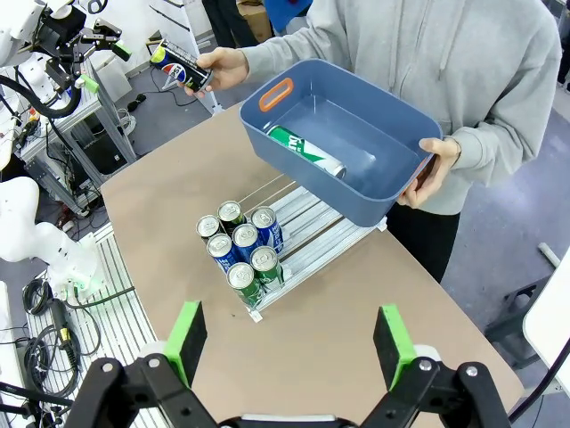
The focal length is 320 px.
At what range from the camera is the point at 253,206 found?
0.83 meters

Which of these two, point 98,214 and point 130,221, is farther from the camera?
point 98,214

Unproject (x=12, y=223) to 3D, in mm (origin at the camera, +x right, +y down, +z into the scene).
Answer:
(-678, 3, 591)

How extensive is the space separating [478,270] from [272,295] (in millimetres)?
1380

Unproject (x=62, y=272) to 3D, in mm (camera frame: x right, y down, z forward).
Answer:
(-686, 156, 820)

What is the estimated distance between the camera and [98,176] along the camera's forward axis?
6.055ft

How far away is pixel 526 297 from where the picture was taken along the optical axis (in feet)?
4.49

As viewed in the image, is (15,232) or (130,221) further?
(130,221)

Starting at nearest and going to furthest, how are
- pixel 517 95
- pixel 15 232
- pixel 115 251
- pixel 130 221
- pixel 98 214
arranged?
pixel 517 95 < pixel 15 232 < pixel 130 221 < pixel 115 251 < pixel 98 214

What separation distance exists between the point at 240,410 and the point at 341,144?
561 millimetres

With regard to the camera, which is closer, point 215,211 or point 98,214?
point 215,211

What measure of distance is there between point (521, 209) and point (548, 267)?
1.383 feet

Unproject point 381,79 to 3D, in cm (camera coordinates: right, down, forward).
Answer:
(19.2, -28.1, 57.1)

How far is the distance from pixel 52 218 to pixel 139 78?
5.603 feet

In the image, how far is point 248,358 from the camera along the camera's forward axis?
63.5cm

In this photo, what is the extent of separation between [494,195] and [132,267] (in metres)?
2.03

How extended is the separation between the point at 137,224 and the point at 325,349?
0.61 metres

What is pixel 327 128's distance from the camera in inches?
22.57

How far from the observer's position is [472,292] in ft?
4.82

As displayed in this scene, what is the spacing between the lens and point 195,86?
521mm

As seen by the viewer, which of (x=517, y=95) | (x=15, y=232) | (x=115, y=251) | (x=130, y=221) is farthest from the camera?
(x=115, y=251)

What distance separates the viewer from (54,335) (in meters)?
0.82

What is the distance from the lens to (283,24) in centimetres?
196.6
